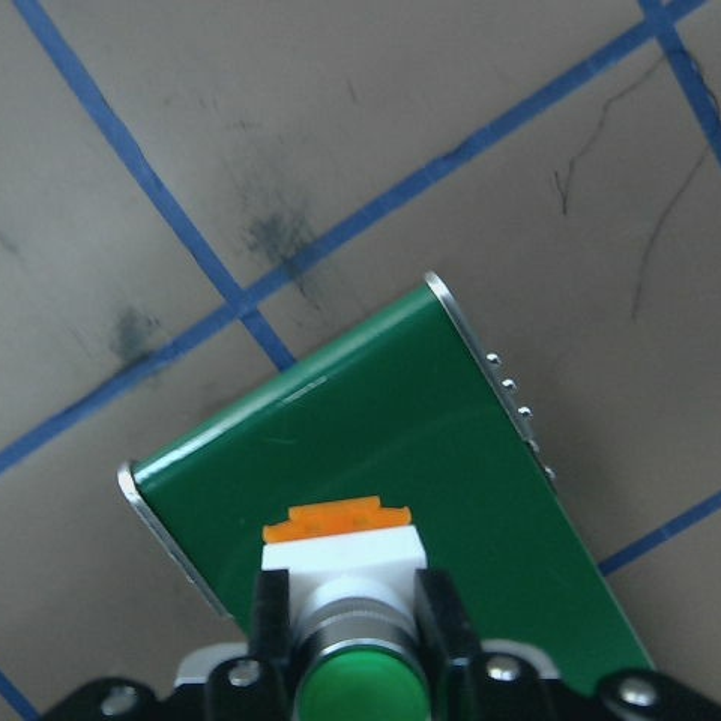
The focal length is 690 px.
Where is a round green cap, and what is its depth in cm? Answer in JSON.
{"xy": [364, 684], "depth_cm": 12.8}
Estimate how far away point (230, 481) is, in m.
0.299
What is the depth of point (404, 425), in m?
0.296
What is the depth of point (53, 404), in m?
0.359
